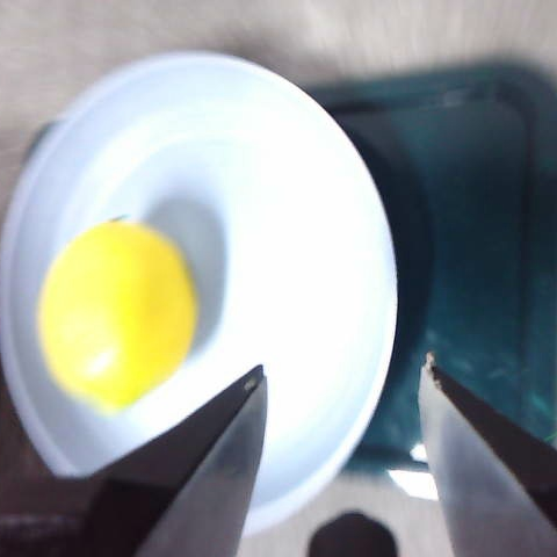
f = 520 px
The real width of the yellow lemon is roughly 6.3 centimetres.
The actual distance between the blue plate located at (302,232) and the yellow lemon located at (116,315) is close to 7.7 centimetres.
